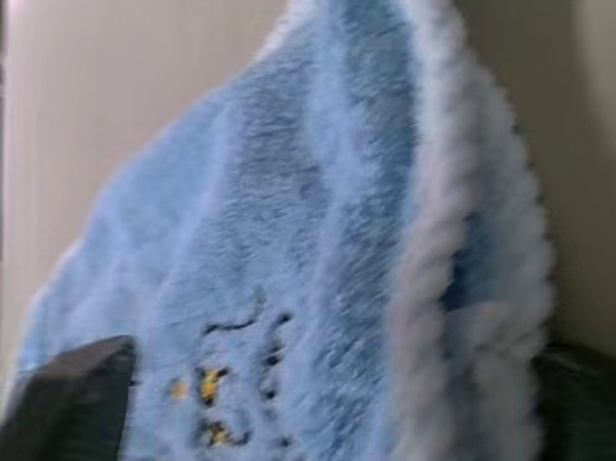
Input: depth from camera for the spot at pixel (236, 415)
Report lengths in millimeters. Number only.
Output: 128
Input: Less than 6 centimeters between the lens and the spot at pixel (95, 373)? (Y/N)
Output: N
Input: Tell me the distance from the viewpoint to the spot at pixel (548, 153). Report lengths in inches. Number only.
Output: 3.7
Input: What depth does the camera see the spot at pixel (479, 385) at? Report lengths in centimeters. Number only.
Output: 8.1
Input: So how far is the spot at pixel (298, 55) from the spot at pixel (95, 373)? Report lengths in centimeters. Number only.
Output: 7.2
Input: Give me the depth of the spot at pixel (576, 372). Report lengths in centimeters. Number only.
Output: 7.9
